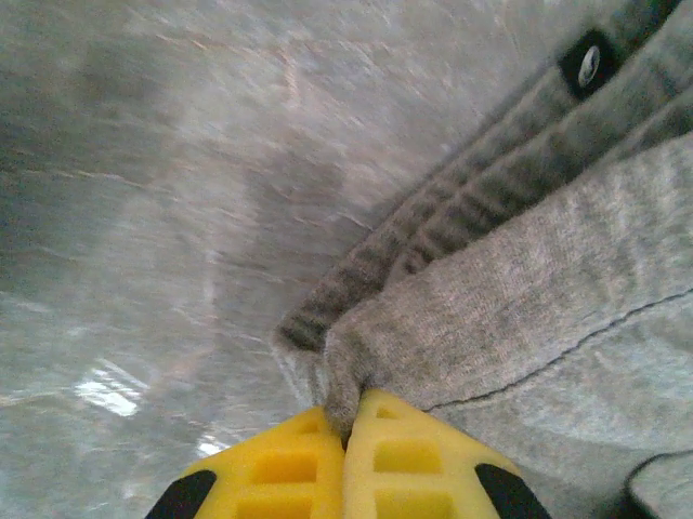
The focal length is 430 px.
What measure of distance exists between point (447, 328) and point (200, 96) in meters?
0.100

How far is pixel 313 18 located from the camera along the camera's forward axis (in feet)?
0.408

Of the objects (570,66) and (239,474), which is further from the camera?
(570,66)

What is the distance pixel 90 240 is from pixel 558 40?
15.8 cm

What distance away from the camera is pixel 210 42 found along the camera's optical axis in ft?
0.402

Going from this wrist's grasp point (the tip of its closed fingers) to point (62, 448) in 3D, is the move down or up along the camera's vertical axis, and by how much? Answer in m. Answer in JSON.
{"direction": "down", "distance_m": 0.027}

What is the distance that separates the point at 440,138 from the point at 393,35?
34 millimetres

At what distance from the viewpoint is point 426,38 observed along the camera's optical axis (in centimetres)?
12.9

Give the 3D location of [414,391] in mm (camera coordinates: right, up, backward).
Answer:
(21, -39, -125)

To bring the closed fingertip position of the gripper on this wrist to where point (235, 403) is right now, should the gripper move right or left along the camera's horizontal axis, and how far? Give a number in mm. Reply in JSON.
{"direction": "left", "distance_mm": 37}

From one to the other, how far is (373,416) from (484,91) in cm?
10.6

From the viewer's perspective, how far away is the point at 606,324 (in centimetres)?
13.7

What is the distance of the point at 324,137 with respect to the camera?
0.428ft

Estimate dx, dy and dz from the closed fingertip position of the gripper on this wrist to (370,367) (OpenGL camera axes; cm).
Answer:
(0.7, 0.6, -2.1)

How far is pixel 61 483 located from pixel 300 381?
0.289 ft

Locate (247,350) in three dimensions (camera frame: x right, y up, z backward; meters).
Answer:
(-0.031, -0.030, -0.139)

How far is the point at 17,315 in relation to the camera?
0.425 ft

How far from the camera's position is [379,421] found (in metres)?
0.078

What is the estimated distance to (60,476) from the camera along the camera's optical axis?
0.459 feet

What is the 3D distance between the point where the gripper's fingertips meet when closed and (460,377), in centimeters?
5.2

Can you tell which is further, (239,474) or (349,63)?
(349,63)

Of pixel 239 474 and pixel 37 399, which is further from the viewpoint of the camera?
pixel 37 399

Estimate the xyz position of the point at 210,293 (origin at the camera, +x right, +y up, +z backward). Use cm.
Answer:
(-4.1, -1.0, -13.5)

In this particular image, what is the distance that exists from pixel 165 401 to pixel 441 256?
0.335ft

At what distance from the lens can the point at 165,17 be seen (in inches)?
4.73
